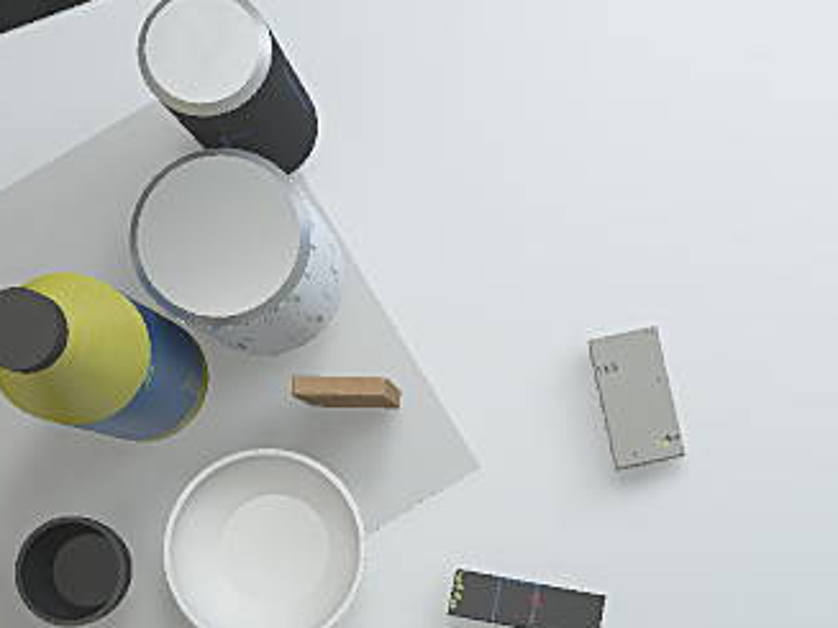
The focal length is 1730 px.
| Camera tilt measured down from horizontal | 81 degrees |
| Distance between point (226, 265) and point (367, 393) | 3.3 inches |
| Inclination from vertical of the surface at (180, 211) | 90 degrees |
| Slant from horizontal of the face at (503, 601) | 0 degrees |
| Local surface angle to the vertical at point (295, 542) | 90 degrees |
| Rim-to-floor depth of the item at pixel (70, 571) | 1.2 inches |
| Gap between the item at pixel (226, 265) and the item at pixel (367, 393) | 0.8 inches |
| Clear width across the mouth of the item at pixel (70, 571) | 1.7 inches |
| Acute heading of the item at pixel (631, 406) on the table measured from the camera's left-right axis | 78 degrees |
